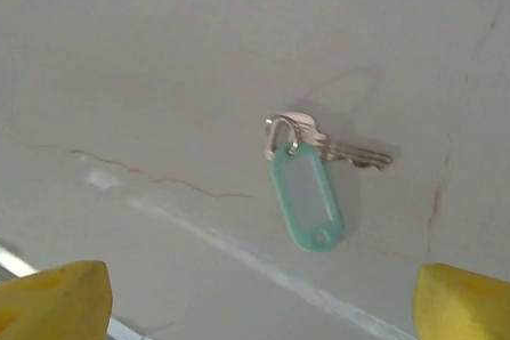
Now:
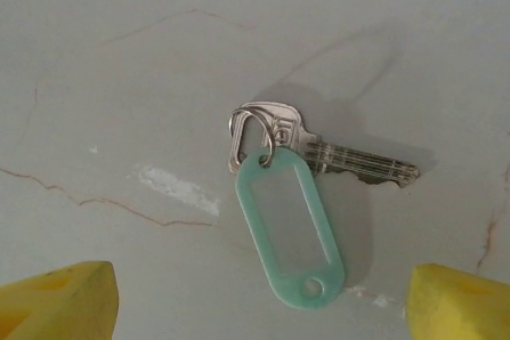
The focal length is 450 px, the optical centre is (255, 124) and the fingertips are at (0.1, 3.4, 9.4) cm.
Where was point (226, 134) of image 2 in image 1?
[263, 133]
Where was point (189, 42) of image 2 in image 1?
[240, 72]
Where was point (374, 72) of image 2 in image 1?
[363, 95]
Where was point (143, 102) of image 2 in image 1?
[206, 111]
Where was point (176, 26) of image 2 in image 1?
[231, 61]
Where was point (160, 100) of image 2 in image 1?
[218, 110]
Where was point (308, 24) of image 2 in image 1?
[320, 63]
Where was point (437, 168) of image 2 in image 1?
[403, 157]
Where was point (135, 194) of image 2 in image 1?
[196, 175]
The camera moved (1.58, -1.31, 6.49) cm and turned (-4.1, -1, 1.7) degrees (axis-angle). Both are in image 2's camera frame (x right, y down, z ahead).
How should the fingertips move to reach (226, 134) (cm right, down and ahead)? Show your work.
Match in image 1: (263, 133)
Lens distortion: small
Corrected for the turn = (263, 133) rotated by (4.1, 1, -1.7) degrees = (271, 100)
Parallax in x = 271 - 226 = 45 px
Pixels from centre = 271 - 255 = 16 px
Depth = (focal length × move right - pixels from centre × move ahead) / parallax = (450 × 1.58 - 16 × 6.49) / 45 = (711 - 103.84) / 45 = 607.16 / 45 = 13.5 cm
Right of the camera = (x - centre x) × depth / focal length = (226 - 255) × 13.5 / 450 = -0.9 cm
Down from the camera = (y - centre y) × depth / focal length = (134 - 124) × 13.5 / 450 = 0.3 cm
From the fingertips = (right, down, depth) - fingertips = (-0.9, 0.3, 13.5) - (0.1, 3.4, 9.4) = (-1.0, -3.1, 4.1) cm
Between the fingers? no
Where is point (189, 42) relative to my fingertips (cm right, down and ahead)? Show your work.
Match in image 1: (240, 72)
Lens distortion: small
Corrected for the turn = (240, 72) rotated by (4.1, 1, -1.7) degrees = (246, 39)
Parallax in x = 246 - 189 = 57 px
Pixels from centre = 246 - 255 = -9 px
Depth = (focal length × move right - pixels from centre × move ahead) / parallax = (450 × 1.58 - (-9) × 6.49) / 57 = (711 - (-58.41)) / 57 = 769.41 / 57 = 13.5 cm
Right of the camera = (x - centre x) × depth / focal length = (189 - 255) × 13.5 / 450 = -2.0 cm
Down from the camera = (y - centre y) × depth / focal length = (42 - 124) × 13.5 / 450 = -2.5 cm
From the fingertips = (right, down, depth) - fingertips = (-2.0, -2.5, 13.5) - (0.1, 3.4, 9.4) = (-2.1, -5.9, 4.1) cm
Between the fingers? no
